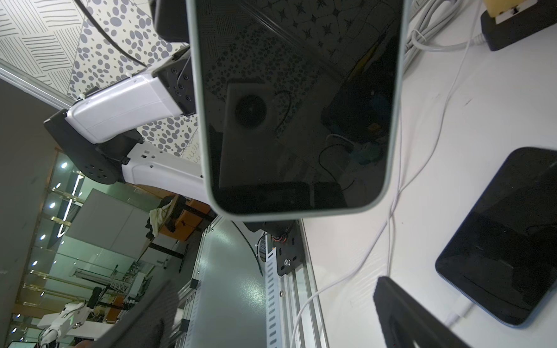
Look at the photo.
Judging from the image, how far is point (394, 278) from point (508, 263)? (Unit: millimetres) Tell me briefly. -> Around 105 mm, point to point.
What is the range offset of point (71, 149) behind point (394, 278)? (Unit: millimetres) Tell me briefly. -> Close to 48 mm.
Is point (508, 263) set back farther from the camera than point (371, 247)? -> no
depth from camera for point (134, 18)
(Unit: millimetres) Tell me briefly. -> Depth: 506 mm.
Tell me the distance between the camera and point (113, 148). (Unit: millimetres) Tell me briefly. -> Depth: 337 mm.
